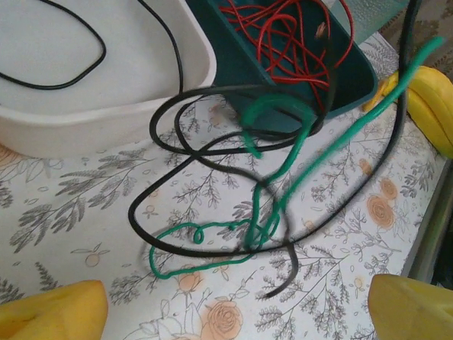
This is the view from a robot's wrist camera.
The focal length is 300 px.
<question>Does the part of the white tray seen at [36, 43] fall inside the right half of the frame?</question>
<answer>no</answer>
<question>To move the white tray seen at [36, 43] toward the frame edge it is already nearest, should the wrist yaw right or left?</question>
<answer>right</answer>
